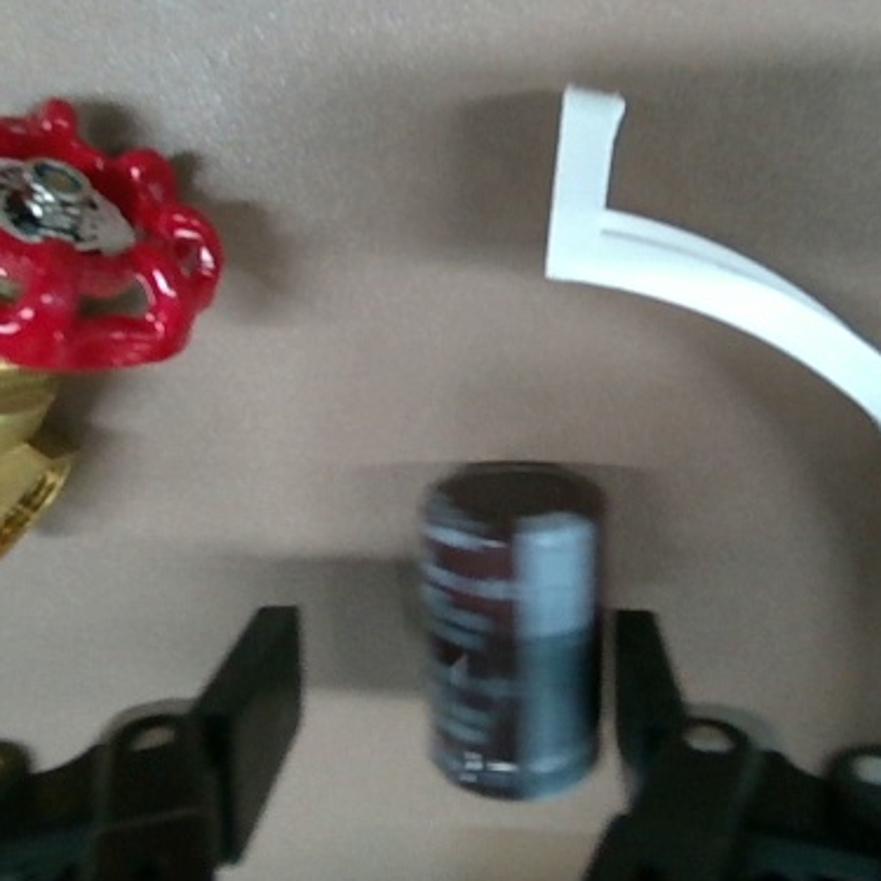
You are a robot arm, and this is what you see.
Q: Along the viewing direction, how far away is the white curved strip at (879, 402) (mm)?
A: It's roughly 129 millimetres from the lens.
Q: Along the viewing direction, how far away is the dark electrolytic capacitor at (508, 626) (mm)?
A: It's roughly 137 millimetres from the lens.
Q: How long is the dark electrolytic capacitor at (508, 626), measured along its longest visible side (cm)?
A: 5.3 centimetres.
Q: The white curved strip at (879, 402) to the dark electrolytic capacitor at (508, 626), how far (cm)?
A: approx 6.3 centimetres
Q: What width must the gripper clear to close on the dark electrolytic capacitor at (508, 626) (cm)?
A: That'd be about 2.8 centimetres.
